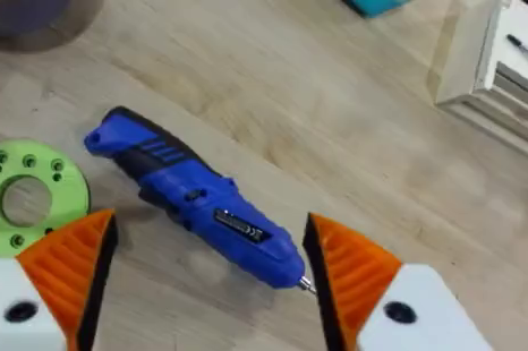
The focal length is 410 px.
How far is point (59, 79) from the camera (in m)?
0.331
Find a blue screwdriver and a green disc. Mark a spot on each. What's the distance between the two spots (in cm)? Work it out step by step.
Blue screwdriver: at (202, 210), depth ≈ 31.0 cm
Green disc: at (22, 197), depth ≈ 31.7 cm
Gap in the image plane ≈ 13.8 cm
Depth gap = 31.7 - 31.0 = 0.7 cm
Straight-line distance = √(gap in the image plane² + depth gap²) = √(13.8² + 0.7²) = 13.8 cm
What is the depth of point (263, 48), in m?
0.385
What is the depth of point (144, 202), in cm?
34.4
